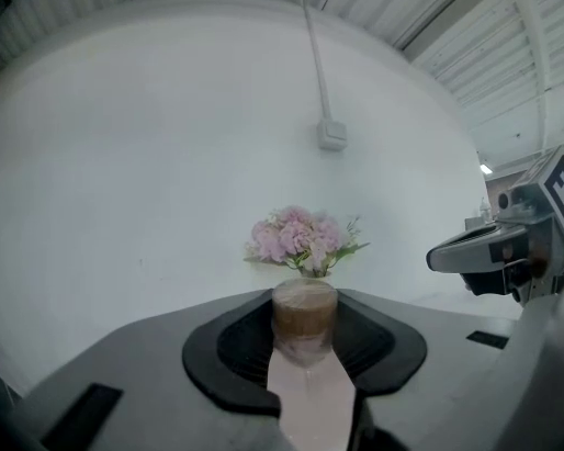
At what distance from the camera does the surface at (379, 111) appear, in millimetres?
562 millimetres

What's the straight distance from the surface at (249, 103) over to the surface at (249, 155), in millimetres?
186 millimetres

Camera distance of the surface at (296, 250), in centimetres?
21.0 centimetres

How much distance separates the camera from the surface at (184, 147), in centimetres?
38.5 centimetres

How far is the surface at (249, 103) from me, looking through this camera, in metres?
0.432 metres

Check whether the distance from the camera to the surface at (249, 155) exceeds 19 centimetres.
yep

